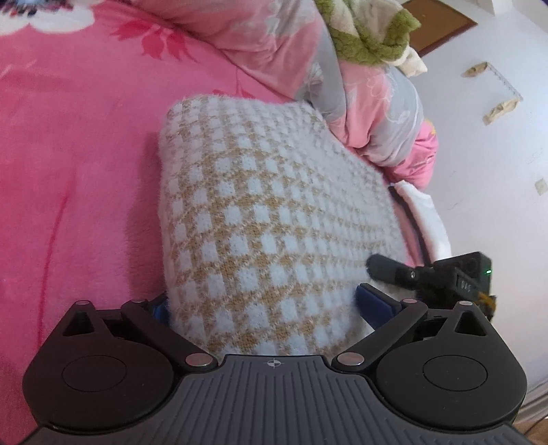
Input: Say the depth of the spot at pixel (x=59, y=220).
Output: ~9.9 centimetres
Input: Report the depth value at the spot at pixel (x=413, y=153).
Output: ~77.0 centimetres
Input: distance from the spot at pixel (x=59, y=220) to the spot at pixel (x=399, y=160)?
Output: ~86.5 centimetres
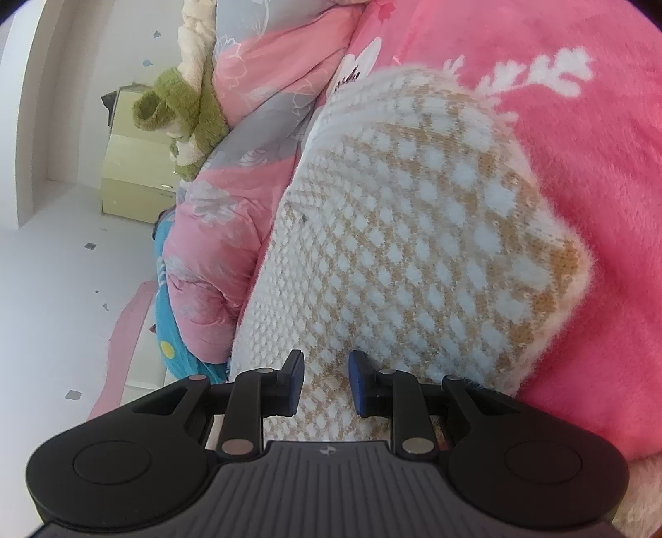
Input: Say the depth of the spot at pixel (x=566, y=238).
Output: ~7.2 centimetres
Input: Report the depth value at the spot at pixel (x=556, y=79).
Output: ~7.5 centimetres
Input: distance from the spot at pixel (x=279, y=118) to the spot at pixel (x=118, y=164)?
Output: ~203.1 centimetres
